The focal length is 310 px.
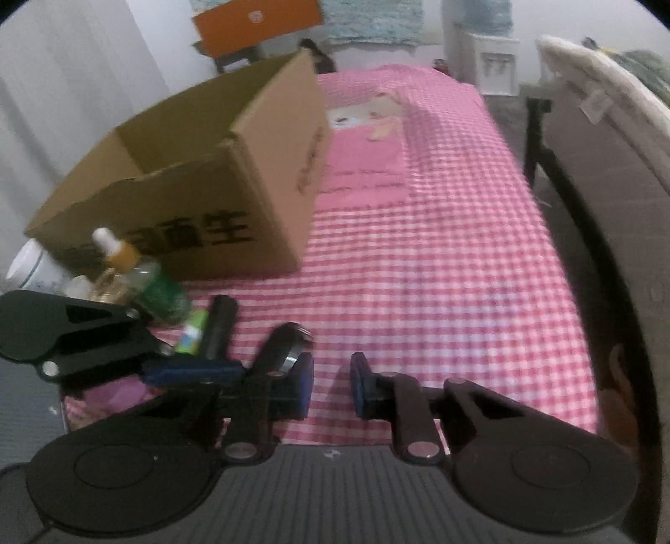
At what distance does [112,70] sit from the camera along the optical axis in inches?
35.44

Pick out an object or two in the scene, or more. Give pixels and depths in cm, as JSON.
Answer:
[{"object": "open cardboard box", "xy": [201, 189], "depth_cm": 15.2}, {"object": "black cylinder", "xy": [220, 325], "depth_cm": 18.9}, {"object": "green tube", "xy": [192, 330], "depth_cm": 19.6}, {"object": "dropper bottle", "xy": [138, 276], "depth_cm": 17.7}]

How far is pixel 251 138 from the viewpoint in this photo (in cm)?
14.7

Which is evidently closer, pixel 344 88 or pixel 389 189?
pixel 389 189

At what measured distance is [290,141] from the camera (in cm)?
20.2

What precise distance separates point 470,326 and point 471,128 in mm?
212

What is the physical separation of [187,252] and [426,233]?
0.565 ft

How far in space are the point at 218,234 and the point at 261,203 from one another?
0.043 meters

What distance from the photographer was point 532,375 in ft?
0.468

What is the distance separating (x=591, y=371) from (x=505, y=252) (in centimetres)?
9.8

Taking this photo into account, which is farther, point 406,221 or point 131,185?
point 406,221

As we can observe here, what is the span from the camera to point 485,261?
18.8 cm

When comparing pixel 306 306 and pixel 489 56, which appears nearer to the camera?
pixel 306 306

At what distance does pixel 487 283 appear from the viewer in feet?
0.589

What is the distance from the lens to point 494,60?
1.087m

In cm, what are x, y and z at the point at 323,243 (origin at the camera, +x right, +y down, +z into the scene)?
(-0.8, -3.1, 22.9)

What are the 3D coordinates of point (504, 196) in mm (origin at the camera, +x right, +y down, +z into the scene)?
(133, -69, 211)

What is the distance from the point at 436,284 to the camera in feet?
0.618
